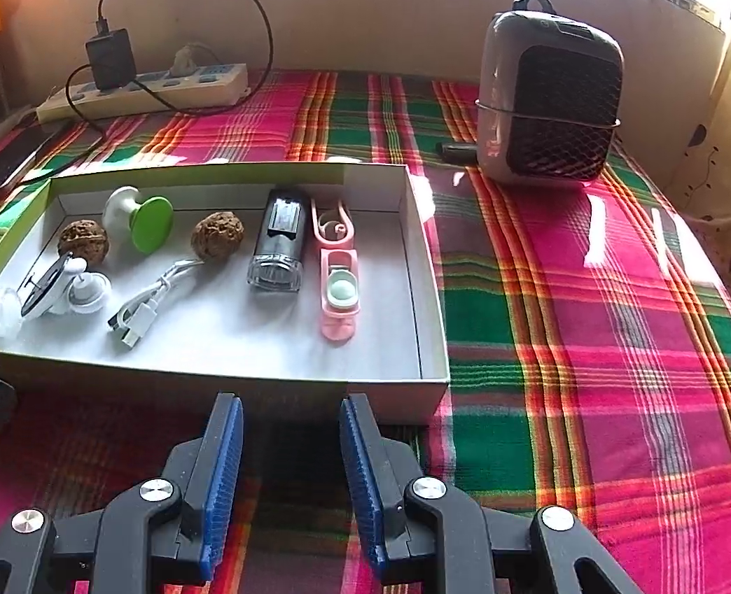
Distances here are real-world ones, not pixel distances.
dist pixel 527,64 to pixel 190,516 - 29.3 centimetres
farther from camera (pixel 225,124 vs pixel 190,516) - pixel 225,124
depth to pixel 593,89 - 24.9 centimetres
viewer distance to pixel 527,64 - 23.9 centimetres
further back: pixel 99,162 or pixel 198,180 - pixel 99,162
